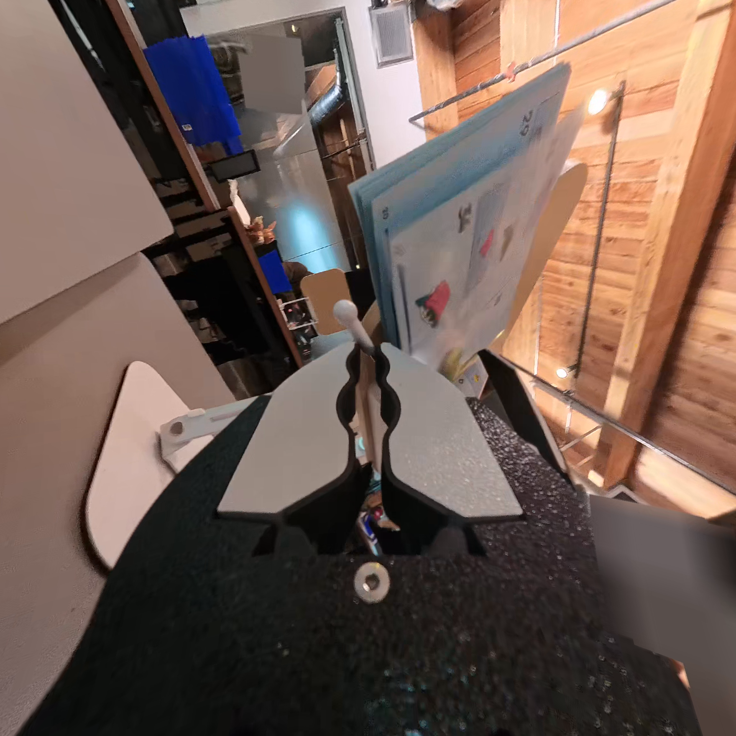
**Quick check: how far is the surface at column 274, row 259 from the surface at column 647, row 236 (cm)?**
225.7 centimeters

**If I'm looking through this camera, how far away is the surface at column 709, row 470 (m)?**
2.492 meters

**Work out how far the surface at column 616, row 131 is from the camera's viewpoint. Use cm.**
209.7 centimeters

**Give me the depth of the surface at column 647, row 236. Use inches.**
75.6 inches

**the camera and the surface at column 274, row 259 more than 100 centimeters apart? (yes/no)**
Yes

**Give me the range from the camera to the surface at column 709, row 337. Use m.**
2.149 meters

